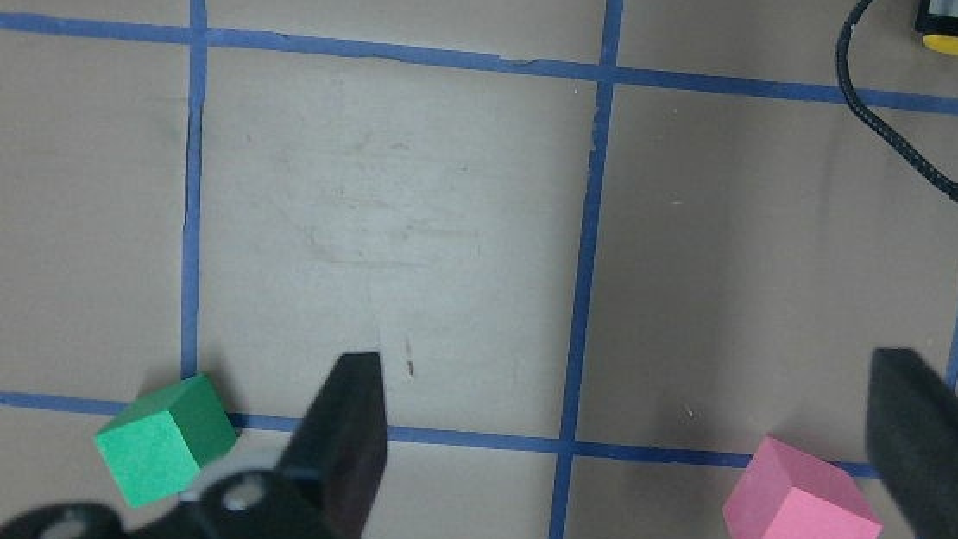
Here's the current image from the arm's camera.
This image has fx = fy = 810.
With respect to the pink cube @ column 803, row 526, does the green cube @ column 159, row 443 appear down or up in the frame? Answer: up
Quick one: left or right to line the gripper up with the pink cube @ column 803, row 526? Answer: right
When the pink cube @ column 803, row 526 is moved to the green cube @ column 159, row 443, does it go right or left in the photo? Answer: left
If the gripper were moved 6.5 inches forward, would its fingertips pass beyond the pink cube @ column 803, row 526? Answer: no
